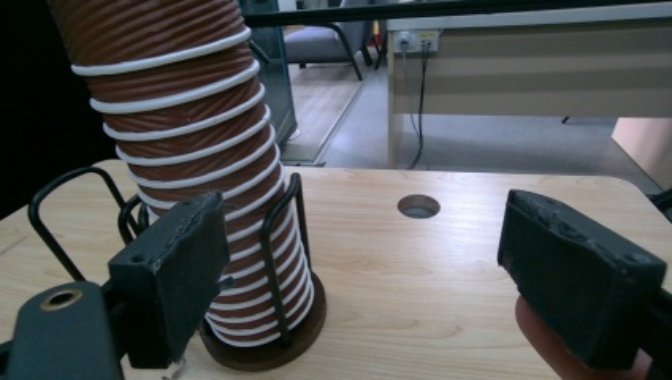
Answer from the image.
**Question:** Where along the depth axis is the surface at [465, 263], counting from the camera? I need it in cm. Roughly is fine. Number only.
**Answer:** 33

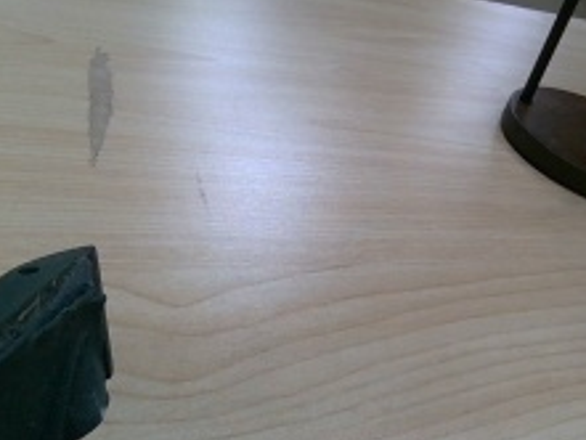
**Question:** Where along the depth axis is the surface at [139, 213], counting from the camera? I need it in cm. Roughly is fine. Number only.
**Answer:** 19

